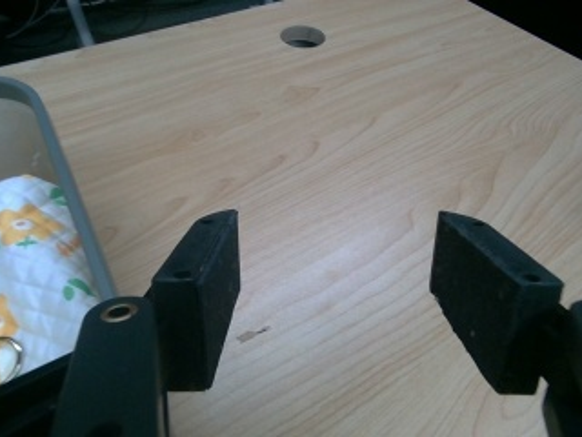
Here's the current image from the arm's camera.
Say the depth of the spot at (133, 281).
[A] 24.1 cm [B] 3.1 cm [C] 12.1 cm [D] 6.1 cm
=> A
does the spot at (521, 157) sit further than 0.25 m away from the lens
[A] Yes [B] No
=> A
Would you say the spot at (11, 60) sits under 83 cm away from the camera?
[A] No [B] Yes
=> A
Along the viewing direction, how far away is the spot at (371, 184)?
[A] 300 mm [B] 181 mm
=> A
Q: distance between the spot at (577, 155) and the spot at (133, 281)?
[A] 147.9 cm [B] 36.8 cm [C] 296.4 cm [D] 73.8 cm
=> B
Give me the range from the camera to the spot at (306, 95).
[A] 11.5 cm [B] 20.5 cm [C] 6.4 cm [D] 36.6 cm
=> D
